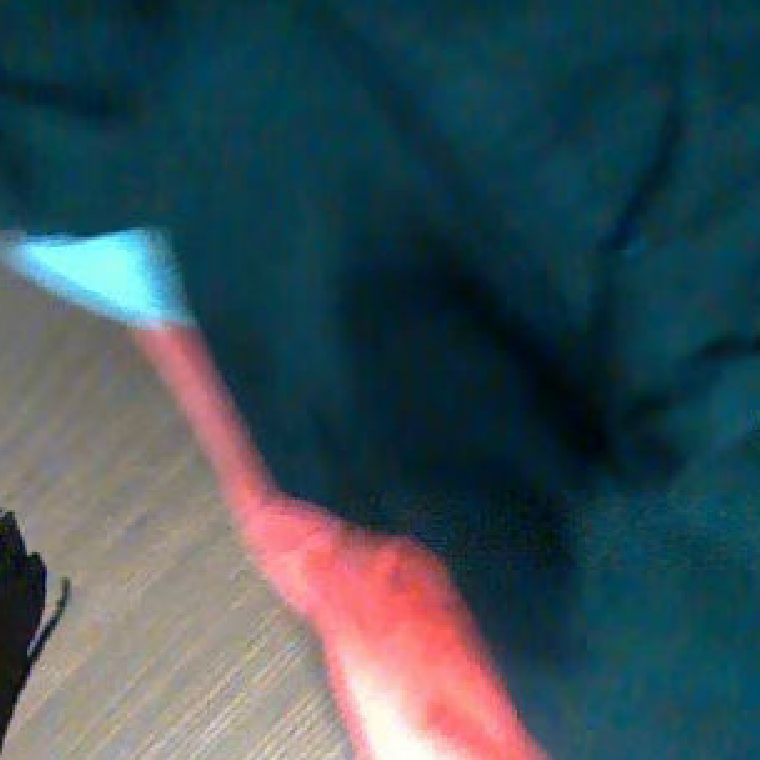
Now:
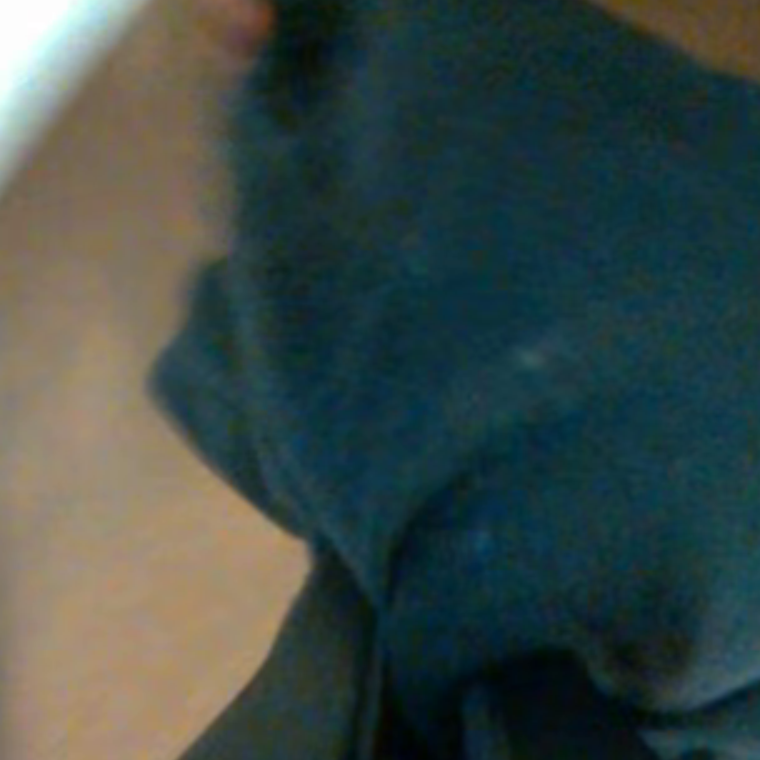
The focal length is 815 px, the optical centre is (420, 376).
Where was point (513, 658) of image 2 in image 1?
on the gripper
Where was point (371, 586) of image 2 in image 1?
on the gripper
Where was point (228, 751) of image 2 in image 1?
on the gripper
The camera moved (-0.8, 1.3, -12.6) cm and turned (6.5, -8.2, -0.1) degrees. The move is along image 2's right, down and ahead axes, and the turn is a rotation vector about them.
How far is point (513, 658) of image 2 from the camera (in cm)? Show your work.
Same point in image 1: it moves with the camera, so can't triangulate
Depth ≈ 6.5 cm
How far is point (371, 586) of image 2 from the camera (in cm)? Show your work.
Same point in image 1: it moves with the camera, so can't triangulate
Depth ≈ 7.8 cm
